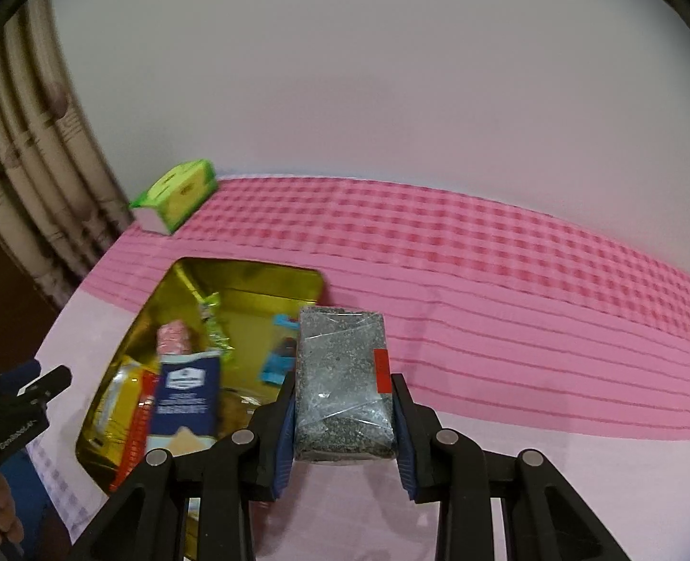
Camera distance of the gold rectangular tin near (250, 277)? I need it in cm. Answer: roughly 27.1 centimetres
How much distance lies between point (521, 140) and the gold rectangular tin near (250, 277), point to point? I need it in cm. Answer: roughly 34.9 centimetres
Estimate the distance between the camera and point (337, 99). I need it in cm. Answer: roughly 34.0 centimetres
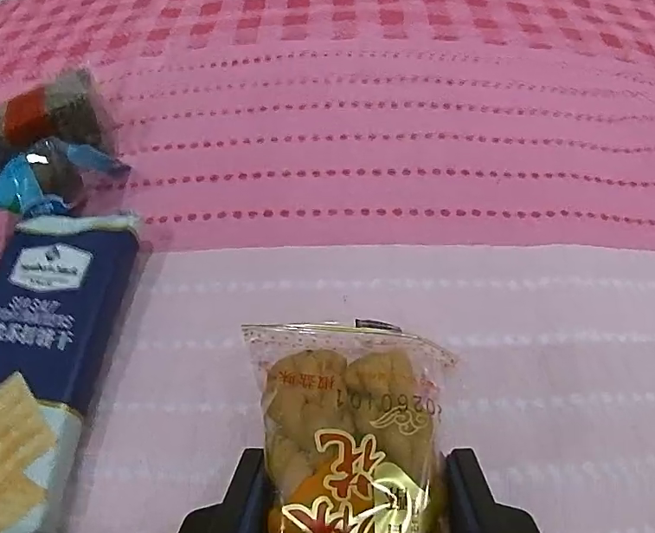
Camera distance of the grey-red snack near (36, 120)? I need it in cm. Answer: roughly 17.7 centimetres
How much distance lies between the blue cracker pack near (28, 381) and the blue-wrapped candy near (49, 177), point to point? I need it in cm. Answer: roughly 7.7 centimetres
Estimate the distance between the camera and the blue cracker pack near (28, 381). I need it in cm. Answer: roughly 13.1 centimetres
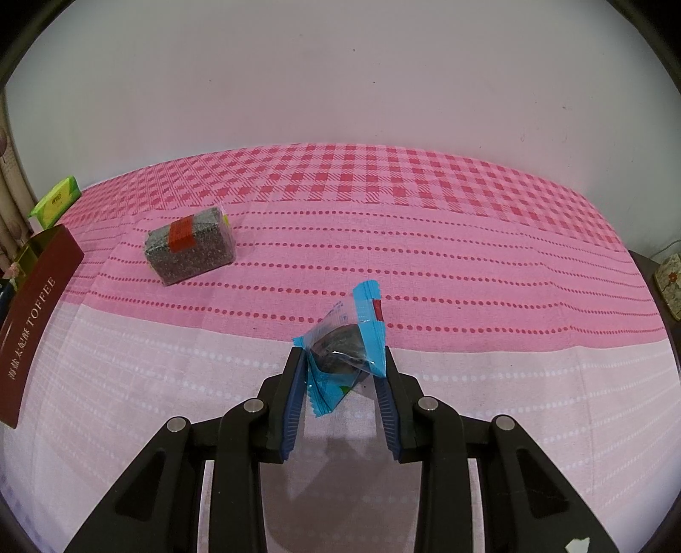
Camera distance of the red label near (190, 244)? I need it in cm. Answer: roughly 14.8 centimetres
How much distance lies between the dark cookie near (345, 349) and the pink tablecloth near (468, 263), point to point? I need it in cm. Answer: roughly 11.9 centimetres
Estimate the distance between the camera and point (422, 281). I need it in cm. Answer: roughly 15.9 centimetres
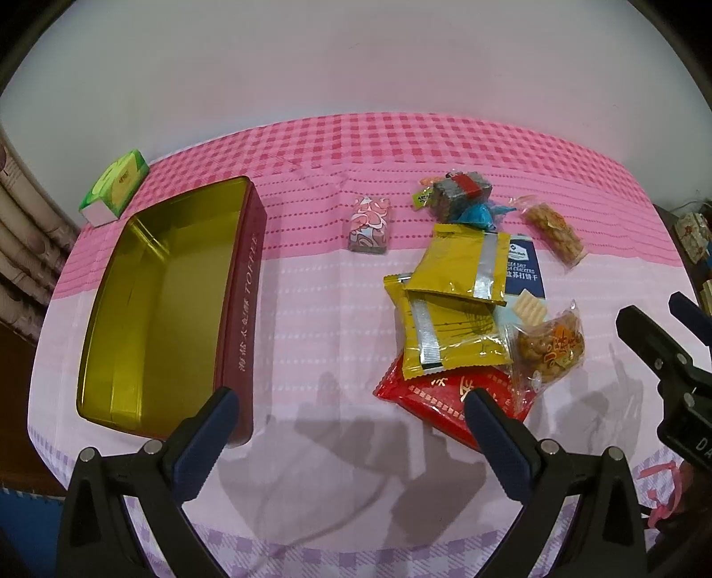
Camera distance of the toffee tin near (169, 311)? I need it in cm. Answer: roughly 23.1 centimetres
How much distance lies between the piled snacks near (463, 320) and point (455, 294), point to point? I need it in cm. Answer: roughly 1.8 centimetres
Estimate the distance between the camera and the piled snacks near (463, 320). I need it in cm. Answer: roughly 17.1 centimetres
